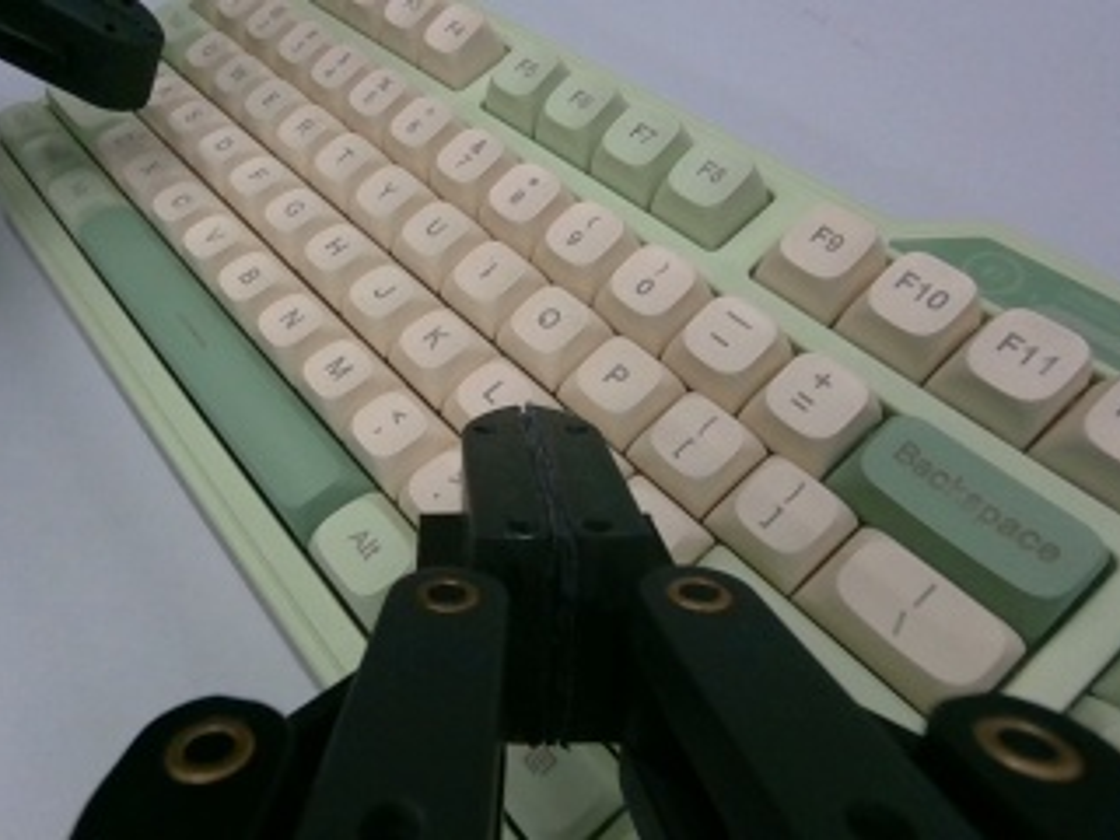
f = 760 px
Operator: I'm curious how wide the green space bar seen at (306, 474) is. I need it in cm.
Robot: around 1.8 centimeters
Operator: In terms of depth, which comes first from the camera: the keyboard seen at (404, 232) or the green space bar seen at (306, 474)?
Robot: the green space bar
